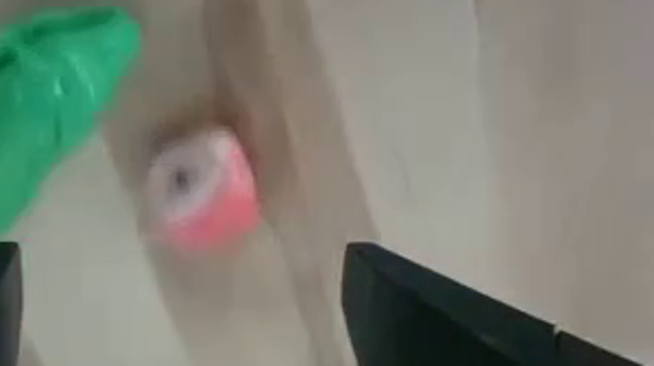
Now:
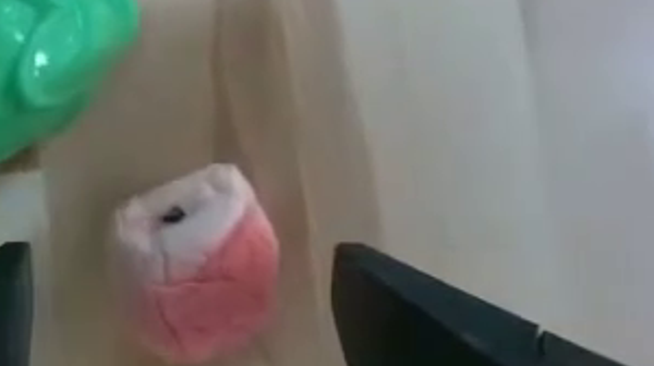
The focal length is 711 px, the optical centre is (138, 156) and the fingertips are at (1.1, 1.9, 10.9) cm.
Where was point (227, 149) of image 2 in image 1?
[225, 97]
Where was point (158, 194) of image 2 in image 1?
[173, 156]
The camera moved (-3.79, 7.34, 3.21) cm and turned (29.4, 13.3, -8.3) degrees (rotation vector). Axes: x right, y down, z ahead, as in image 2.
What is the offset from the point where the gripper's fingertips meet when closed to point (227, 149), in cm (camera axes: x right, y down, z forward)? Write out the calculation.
Match in image 1: (225, 97)
Lens distortion: small
With the camera's turn undone = (225, 97) rotated by (-29.4, -13.3, 8.3) degrees = (36, 485)
Shift in y = 485 - 149 = 336 px
Pixels from centre = 485 - 156 = 329 px
Depth = (focal length × move down - pixels from centre × move ahead) / shift = (711 × 7.34 - 329 × 3.21) / 336 = (5218.74 - 1056.09) / 336 = 4162.65 / 336 = 12.4 cm
Right of the camera = (x - centre x) × depth / focal length = (227 - 138) × 12.4 / 711 = 1.6 cm
Down from the camera = (y - centre y) × depth / focal length = (149 - 156) × 12.4 / 711 = -0.1 cm
Offset = (right, down, depth) - fingertips = (1.6, -0.1, 12.4) - (1.1, 1.9, 10.9) = (0.5, -2.0, 1.5) cm
Would the fingertips close on that exact spot? no
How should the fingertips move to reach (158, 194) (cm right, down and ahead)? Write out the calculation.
Match in image 1: (173, 156)
Lens distortion: small
With the camera's turn undone = (173, 156) rotated by (-29.4, -13.3, 8.3) degrees = (-35, 554)
Shift in y = 554 - 194 = 360 px
Pixels from centre = 554 - 156 = 398 px
Depth = (focal length × move down - pixels from centre × move ahead) / shift = (711 × 7.34 - 398 × 3.21) / 360 = (5218.74 - 1277.58) / 360 = 3941.16 / 360 = 10.9 cm
Right of the camera = (x - centre x) × depth / focal length = (158 - 138) × 10.9 / 711 = 0.3 cm
Down from the camera = (y - centre y) × depth / focal length = (194 - 156) × 10.9 / 711 = 0.6 cm
Offset = (right, down, depth) - fingertips = (0.3, 0.6, 10.9) - (1.1, 1.9, 10.9) = (-0.8, -1.3, 0.0) cm
Would the fingertips close on that exact spot? maybe
